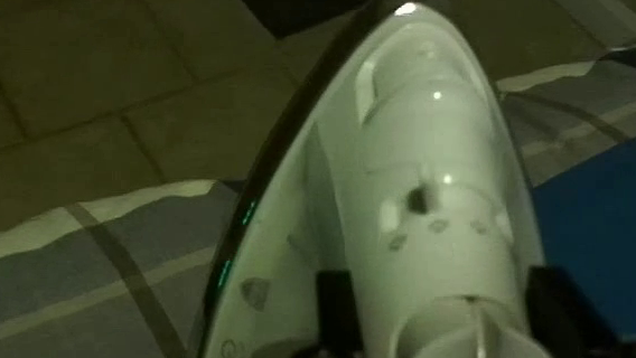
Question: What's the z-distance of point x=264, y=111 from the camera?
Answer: 142.9 cm

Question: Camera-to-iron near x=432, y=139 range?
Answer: 18.2 cm

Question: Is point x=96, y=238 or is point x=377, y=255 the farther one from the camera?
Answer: Point x=96, y=238

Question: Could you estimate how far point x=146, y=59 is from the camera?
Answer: 146.5 cm

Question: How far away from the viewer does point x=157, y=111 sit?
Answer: 138.8 cm

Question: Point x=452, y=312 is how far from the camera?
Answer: 14.7 cm

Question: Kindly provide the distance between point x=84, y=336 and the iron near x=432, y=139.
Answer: 22.5 cm

